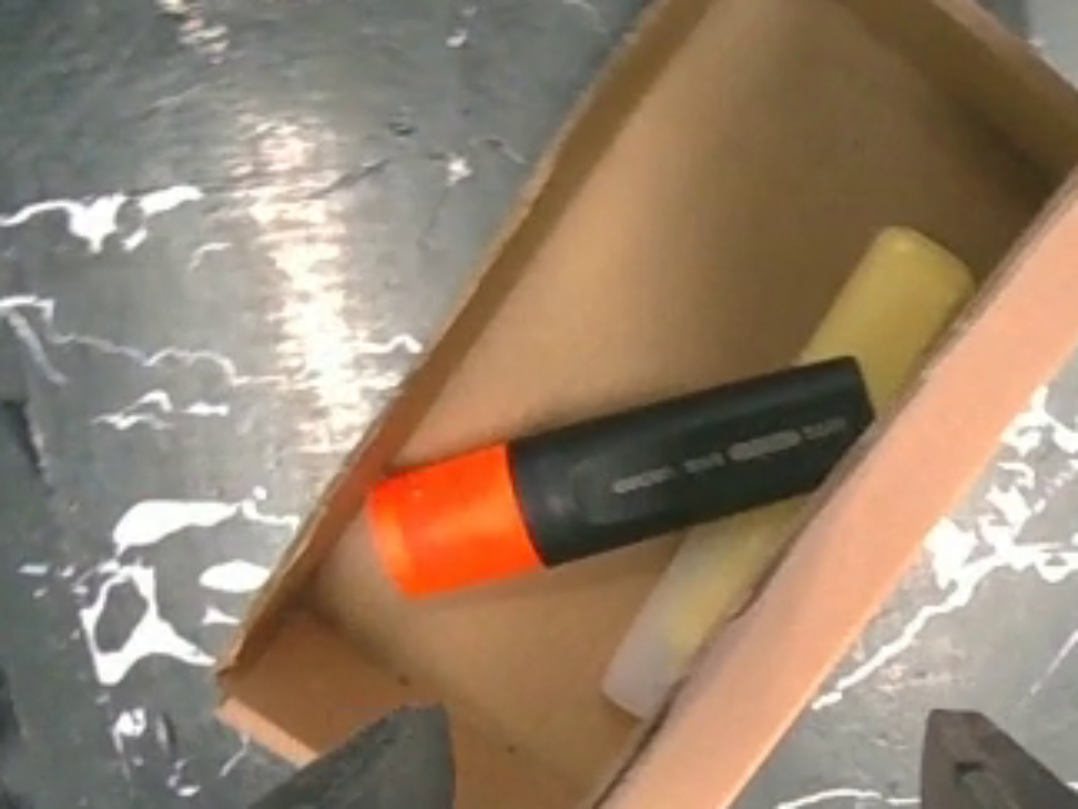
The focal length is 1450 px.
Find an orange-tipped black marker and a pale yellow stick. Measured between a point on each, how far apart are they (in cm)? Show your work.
Orange-tipped black marker: pixel (620, 471), depth: about 28.9 cm
Pale yellow stick: pixel (876, 304), depth: about 29.6 cm
Difference in the image plane: about 6.2 cm
Depth difference = 29.6 - 28.9 = 0.7 cm
Total distance = sqrt(difference in the image plane^2 + depth difference^2) = sqrt(6.2^2 + 0.7^2) = 6.2 cm
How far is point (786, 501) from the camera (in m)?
0.311
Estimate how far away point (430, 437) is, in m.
0.309
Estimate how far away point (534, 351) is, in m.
0.305
